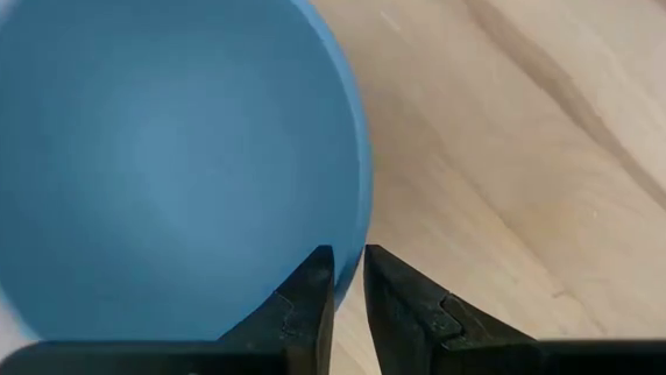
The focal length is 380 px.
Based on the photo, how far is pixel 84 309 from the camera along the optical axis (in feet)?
0.441

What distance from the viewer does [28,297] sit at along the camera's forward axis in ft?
0.422

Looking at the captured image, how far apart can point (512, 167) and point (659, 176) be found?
2.10 inches

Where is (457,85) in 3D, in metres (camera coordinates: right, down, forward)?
(0.052, -0.043, 0.161)

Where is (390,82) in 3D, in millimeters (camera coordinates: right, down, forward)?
(25, -46, 166)

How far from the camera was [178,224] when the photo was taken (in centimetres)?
15.7

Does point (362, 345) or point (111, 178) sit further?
point (362, 345)

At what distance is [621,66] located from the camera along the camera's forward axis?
149 mm

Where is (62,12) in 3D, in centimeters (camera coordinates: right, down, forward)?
(-9.3, -6.0, 12.6)

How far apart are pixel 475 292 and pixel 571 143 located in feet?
0.240

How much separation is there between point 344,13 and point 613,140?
122mm

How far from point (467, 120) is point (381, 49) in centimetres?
4.8

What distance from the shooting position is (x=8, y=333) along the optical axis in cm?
22.1

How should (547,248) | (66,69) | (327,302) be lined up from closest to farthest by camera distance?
(327,302) < (66,69) < (547,248)

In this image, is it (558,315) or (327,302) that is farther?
(558,315)

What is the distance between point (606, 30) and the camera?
0.149m

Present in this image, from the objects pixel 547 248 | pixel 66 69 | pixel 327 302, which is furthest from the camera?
pixel 547 248

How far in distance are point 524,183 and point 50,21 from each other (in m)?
0.188

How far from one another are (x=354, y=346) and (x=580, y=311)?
0.326 ft

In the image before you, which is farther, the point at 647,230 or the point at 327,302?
the point at 647,230

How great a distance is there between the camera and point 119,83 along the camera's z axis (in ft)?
0.478

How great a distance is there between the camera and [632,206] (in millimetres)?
152

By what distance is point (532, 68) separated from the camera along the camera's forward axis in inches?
6.11
